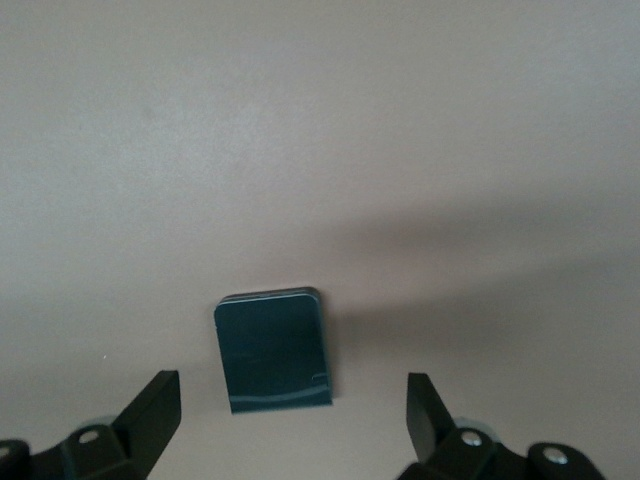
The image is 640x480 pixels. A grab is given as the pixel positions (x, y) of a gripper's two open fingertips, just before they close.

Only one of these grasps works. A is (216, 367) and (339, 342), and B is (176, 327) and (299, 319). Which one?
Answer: A

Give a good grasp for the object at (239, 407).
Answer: [[213, 353], [340, 341]]

